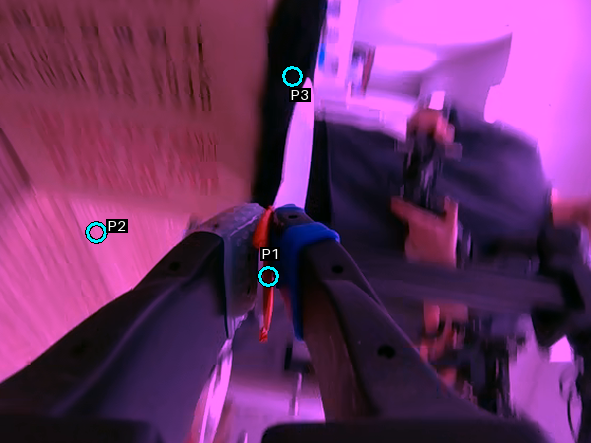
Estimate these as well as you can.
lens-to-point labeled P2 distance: 25.2 centimeters
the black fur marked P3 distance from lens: 12.1 centimeters
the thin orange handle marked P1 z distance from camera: 11.7 centimeters
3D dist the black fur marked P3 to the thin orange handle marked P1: 5.9 centimeters
